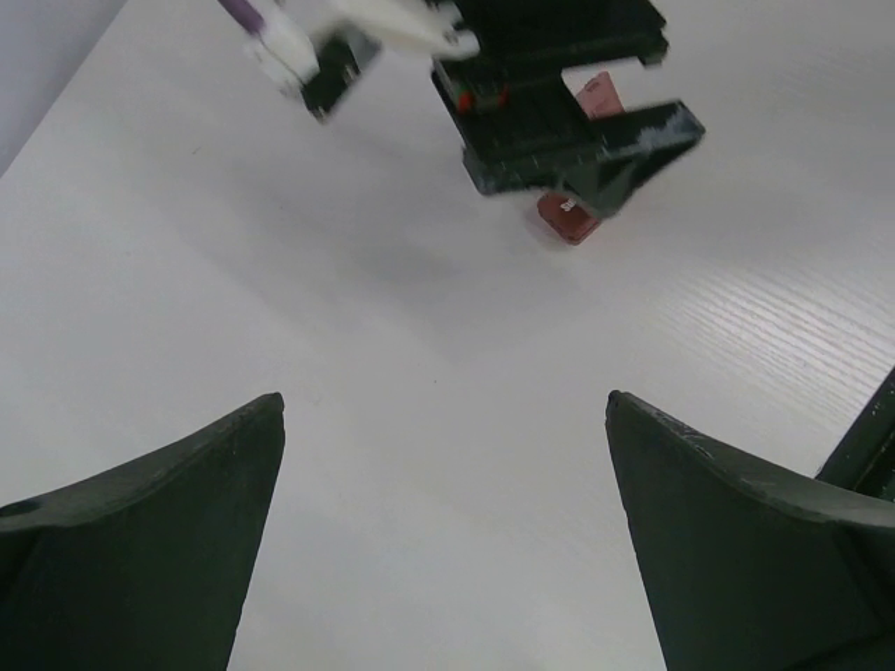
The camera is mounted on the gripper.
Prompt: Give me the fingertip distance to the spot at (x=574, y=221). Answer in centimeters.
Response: 24.3 cm.

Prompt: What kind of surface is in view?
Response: A plain, pale, smooth surface, like a tabletop

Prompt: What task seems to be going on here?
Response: A second dark gripper or similar device seems to be reaching for or handling a small object.

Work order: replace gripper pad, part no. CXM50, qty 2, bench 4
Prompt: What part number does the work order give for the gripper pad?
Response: CXM50

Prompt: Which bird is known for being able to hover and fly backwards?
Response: The hummingbird

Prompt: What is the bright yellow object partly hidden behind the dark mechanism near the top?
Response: It isn't yellow; it's reddish-pink

